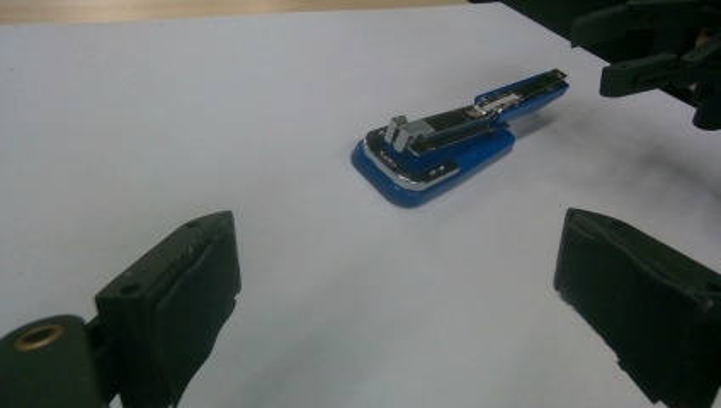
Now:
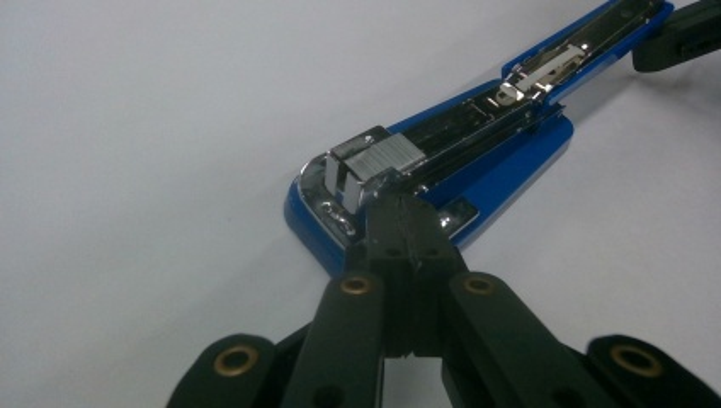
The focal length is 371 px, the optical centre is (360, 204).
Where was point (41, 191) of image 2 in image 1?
[212, 132]
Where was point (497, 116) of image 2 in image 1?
[472, 119]
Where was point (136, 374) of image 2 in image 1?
[284, 219]
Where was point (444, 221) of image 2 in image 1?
[441, 167]
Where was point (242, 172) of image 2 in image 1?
[323, 138]
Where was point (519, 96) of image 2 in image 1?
[483, 113]
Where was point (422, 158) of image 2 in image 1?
[434, 131]
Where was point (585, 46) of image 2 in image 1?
[520, 95]
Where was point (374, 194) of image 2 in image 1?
[410, 144]
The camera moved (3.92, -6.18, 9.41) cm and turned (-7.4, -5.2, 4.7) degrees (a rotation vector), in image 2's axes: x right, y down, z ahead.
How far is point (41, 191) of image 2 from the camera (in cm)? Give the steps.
In image 1: (212, 132)
Lens distortion: small
Without the rotation = (212, 132) rotated by (7.4, 5.2, -4.7) degrees = (239, 95)
Parallax in x = 239 - 41 = 198 px
Pixels from centre = 239 - 360 = -121 px
Depth = (focal length * move right - pixels from centre * move ahead) / parallax = (371 * 3.92 - (-121) * 9.41) / 198 = (1454.32 - (-1138.61)) / 198 = 2592.93 / 198 = 13.1 cm
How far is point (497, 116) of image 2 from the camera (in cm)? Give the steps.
In image 1: (472, 119)
Lens distortion: small
Without the rotation = (472, 119) rotated by (7.4, 5.2, -4.7) degrees = (505, 52)
Parallax in y = 52 - 116 = -64 px
Pixels from centre = 52 - 204 = -152 px
Depth = (focal length * move down - pixels from centre * move ahead) / parallax = (371 * (-6.18) - (-152) * 9.41) / (-64) = (-2292.78 - (-1430.32)) / (-64) = -862.46 / (-64) = 13.5 cm
